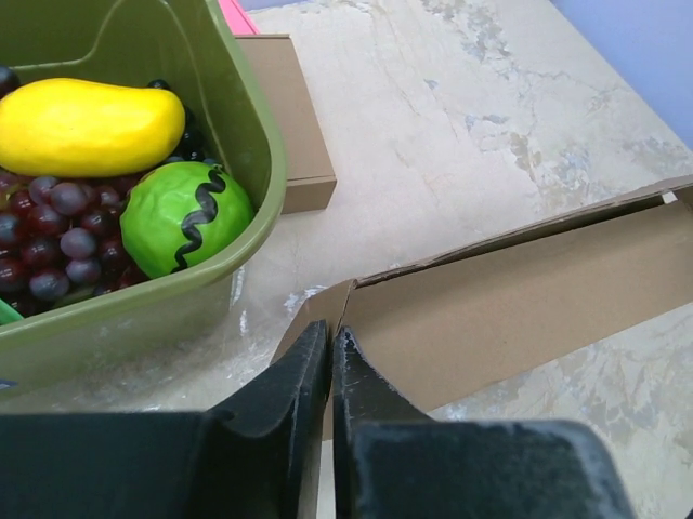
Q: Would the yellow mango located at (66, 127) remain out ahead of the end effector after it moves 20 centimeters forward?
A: no
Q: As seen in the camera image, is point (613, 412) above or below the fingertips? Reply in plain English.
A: Point (613, 412) appears below the fingertips in the camera image.
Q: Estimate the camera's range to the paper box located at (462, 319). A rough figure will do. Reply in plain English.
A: It's about 19 centimeters away.
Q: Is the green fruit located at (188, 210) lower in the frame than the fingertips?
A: No.
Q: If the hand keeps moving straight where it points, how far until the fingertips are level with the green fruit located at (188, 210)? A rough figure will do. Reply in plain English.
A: Still 10 centimeters.
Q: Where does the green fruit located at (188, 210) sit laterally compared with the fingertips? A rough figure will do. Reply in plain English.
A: Approximately 8 centimeters left.
